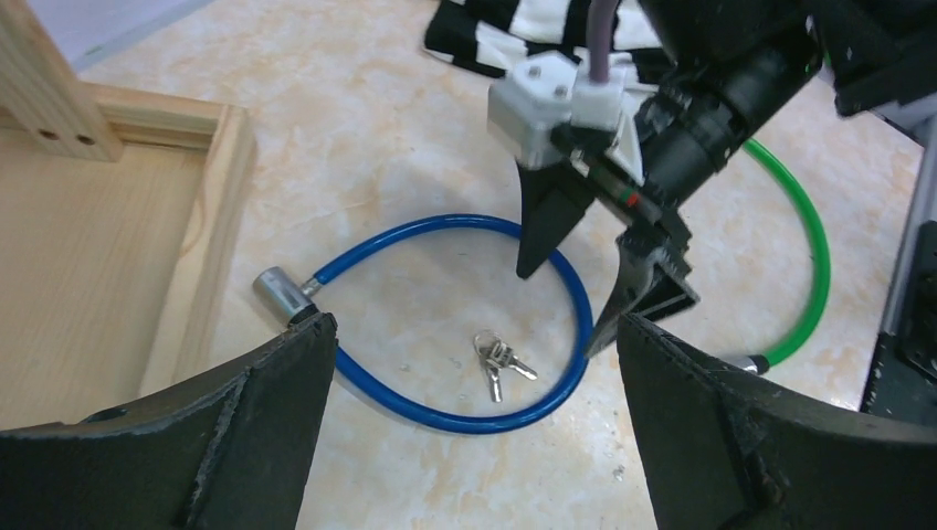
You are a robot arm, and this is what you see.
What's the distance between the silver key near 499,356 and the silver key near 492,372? ~14 mm
